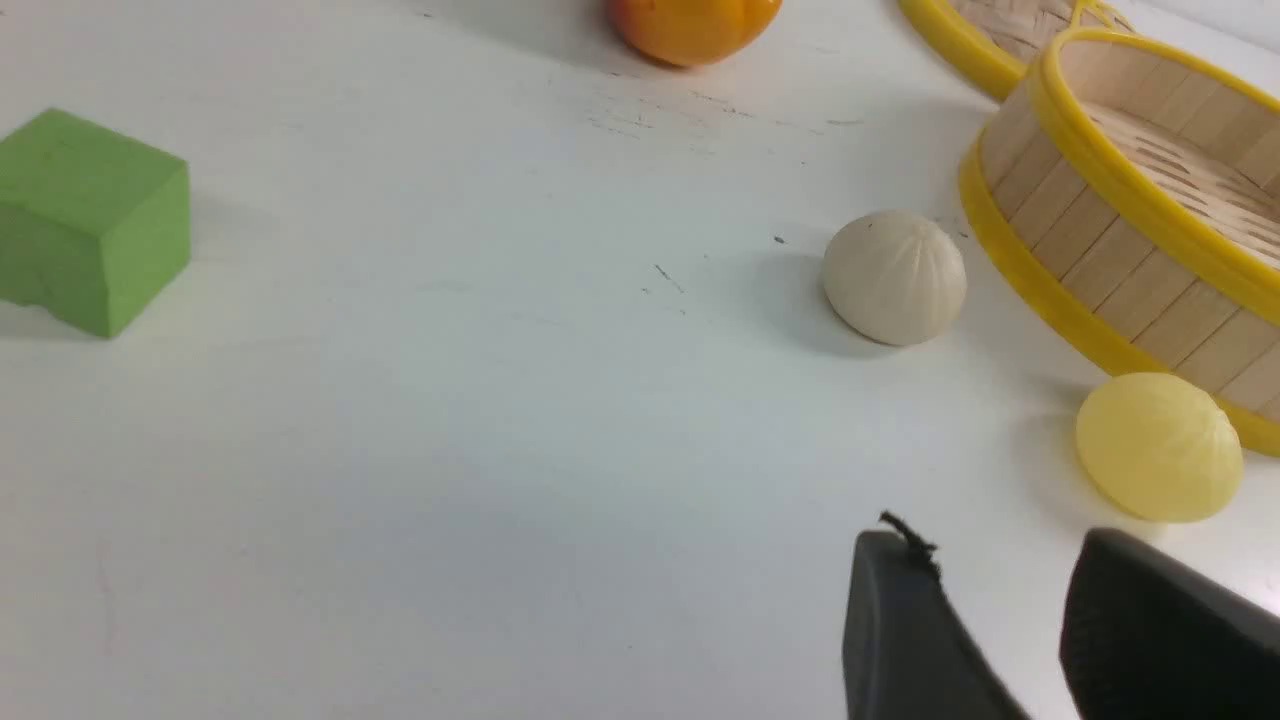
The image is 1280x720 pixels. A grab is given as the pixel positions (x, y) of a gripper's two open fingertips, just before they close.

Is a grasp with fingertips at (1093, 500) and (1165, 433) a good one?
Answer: Yes

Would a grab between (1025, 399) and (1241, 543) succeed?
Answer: Yes

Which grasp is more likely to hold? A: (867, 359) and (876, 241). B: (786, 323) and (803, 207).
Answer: A

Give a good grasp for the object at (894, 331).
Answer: [[775, 238], [985, 366]]

